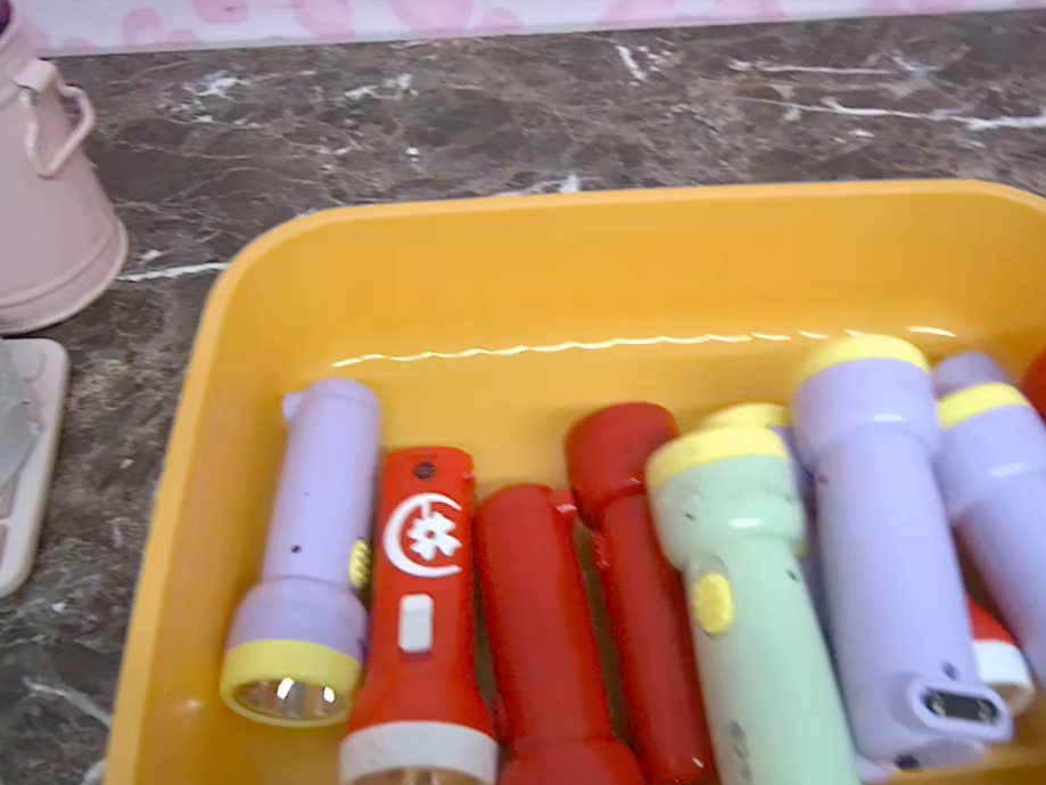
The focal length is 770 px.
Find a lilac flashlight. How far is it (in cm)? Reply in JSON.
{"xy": [291, 665], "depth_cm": 23.2}
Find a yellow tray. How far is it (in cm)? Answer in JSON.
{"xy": [512, 315], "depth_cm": 34.4}
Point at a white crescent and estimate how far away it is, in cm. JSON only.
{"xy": [413, 505], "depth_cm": 27.6}
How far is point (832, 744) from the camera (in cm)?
20.0
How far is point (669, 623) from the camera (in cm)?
24.7
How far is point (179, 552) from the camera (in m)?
0.23
